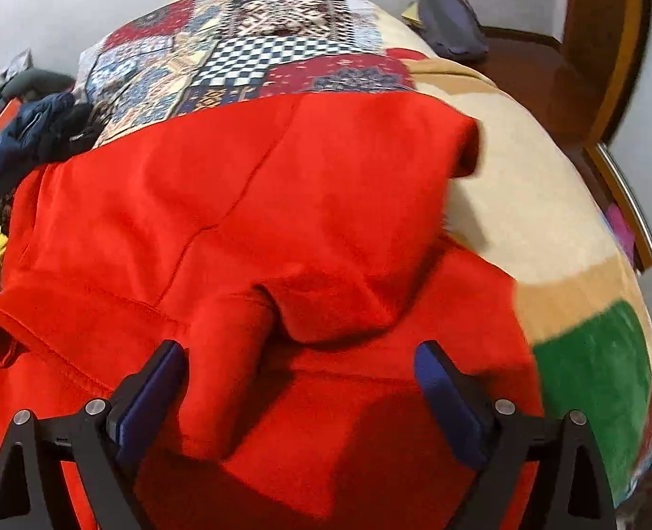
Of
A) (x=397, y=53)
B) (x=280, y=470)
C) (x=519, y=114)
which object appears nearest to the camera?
(x=280, y=470)

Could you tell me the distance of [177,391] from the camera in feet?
0.295

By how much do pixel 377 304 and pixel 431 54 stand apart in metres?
0.503

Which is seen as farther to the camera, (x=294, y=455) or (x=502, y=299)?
(x=502, y=299)

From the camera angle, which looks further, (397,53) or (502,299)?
(397,53)

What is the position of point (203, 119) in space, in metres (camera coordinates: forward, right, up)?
(0.183, -0.087, 0.107)

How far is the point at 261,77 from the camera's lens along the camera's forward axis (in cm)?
29.3

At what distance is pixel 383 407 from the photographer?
101mm

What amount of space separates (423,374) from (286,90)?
0.974 feet

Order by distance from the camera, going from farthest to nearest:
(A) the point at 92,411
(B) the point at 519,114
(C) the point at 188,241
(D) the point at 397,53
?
1. (D) the point at 397,53
2. (B) the point at 519,114
3. (C) the point at 188,241
4. (A) the point at 92,411

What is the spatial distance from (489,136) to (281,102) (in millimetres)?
167

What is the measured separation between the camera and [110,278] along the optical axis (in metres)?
0.140

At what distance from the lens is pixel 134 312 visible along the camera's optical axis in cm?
12.9

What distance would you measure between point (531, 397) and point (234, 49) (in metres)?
0.487

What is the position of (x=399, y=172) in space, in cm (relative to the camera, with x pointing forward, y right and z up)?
(12.4, 3.3, 4.1)

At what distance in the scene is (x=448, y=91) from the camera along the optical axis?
0.230 metres

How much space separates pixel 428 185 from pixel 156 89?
37.0 centimetres

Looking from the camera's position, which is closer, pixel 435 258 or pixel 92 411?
pixel 92 411

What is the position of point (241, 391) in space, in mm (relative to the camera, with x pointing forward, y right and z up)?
(95, -29, -45)

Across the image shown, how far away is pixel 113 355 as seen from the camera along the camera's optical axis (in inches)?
4.32

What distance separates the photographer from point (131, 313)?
129mm

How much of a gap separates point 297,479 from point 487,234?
0.545 feet

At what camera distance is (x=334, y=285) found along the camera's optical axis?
12.1 cm
